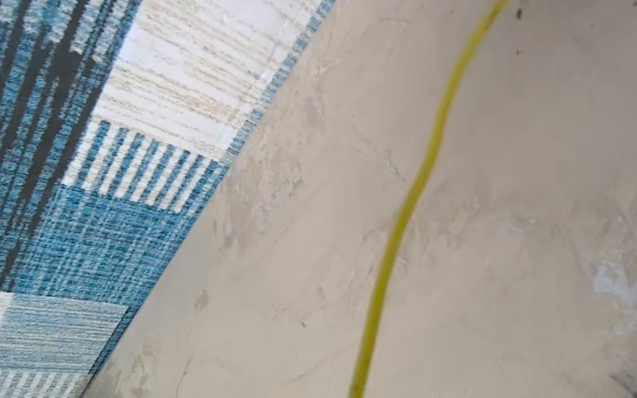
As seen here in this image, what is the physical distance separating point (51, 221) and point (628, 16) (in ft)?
1.430

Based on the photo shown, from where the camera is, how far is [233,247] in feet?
1.197

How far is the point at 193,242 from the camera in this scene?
1.365 feet

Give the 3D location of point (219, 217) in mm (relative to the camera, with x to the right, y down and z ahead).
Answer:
(-84, 16, 390)

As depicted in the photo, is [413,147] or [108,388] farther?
[108,388]

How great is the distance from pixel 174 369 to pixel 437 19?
33.5 centimetres

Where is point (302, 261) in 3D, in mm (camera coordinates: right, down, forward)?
(-11, 40, 303)

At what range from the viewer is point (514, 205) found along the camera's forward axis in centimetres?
20.5

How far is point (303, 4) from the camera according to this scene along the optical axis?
0.354m

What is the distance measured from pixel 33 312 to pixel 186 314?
19.3 cm

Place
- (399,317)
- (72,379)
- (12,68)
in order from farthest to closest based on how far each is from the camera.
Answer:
(72,379) → (12,68) → (399,317)

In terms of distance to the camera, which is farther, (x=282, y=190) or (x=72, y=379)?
(x=72, y=379)

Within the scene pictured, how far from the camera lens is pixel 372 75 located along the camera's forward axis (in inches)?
11.43

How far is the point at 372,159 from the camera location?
275 mm

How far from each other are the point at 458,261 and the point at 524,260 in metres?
0.033

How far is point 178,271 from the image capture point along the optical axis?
1.391 ft

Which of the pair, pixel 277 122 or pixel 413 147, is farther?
pixel 277 122

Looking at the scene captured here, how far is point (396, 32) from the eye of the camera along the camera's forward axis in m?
0.283

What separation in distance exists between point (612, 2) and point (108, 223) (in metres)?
0.413

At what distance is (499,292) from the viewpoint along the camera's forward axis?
0.201m

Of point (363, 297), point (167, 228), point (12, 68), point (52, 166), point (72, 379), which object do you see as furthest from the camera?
point (72, 379)

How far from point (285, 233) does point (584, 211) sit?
19.3 centimetres

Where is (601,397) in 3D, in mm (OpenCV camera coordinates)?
(109, 72, 164)
